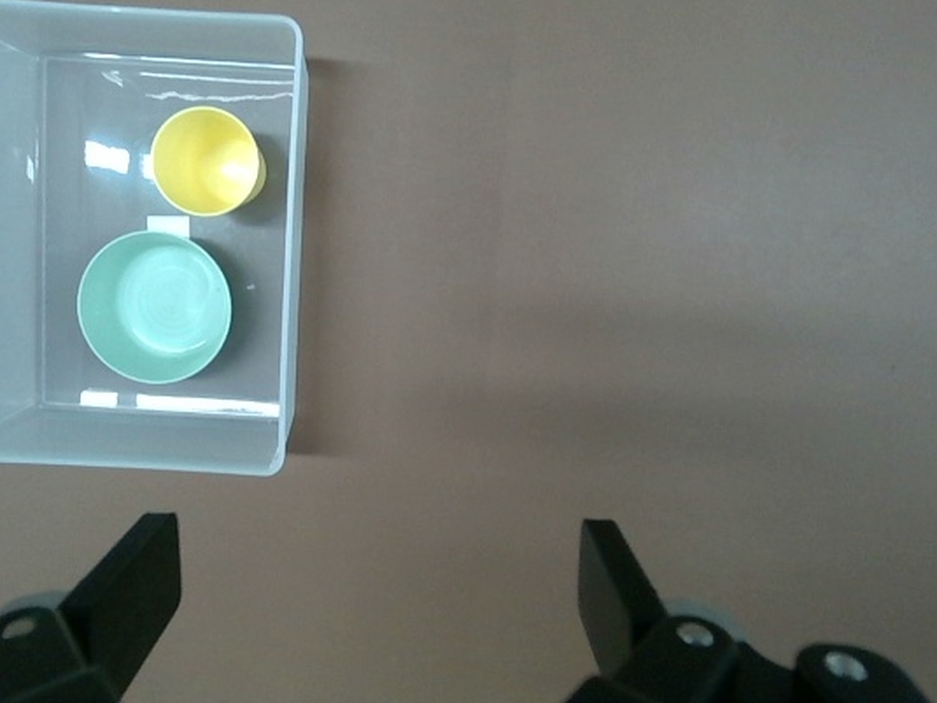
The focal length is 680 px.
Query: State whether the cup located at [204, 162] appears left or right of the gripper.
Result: Left
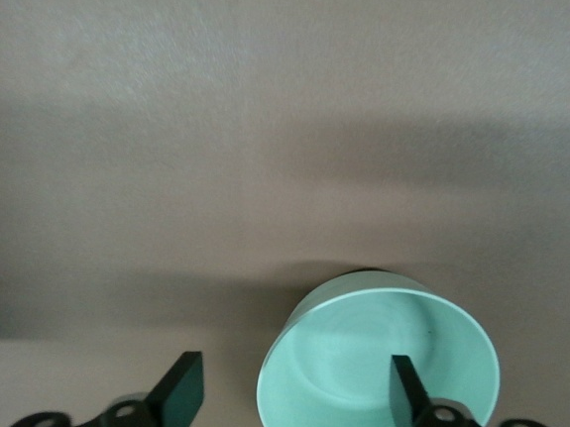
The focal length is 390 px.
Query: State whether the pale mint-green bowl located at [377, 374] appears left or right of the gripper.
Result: Right
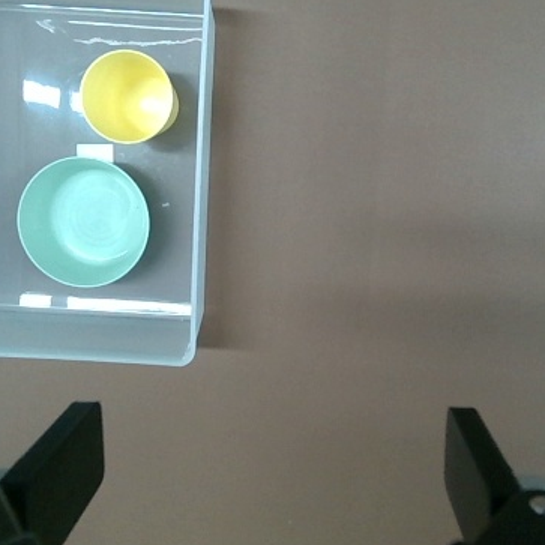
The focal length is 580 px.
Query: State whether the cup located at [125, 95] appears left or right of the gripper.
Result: Left
